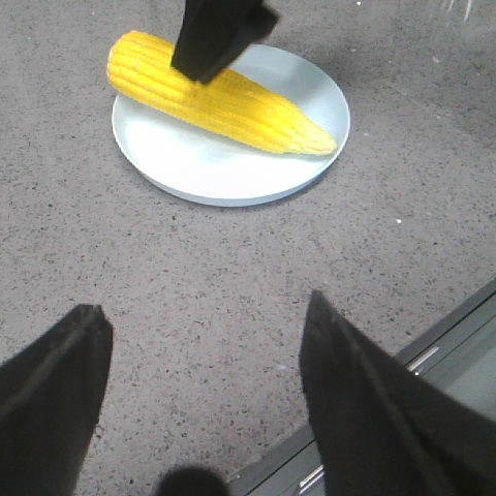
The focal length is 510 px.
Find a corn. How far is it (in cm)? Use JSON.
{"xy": [237, 103], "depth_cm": 36.2}
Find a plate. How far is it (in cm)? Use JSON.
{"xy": [186, 165], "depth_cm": 37.8}
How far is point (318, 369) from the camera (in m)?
0.11
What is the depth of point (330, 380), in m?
0.10
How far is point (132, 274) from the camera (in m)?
0.33
